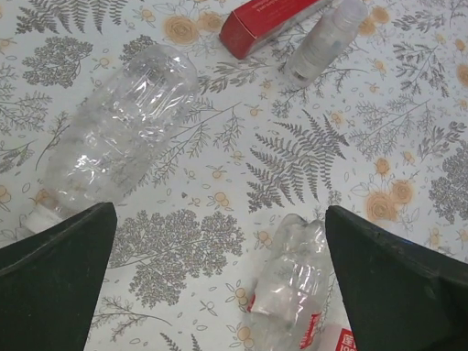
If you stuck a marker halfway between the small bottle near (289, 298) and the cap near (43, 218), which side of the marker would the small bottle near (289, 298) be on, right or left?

Right.

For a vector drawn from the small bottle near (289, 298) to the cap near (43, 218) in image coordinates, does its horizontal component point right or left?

Left.

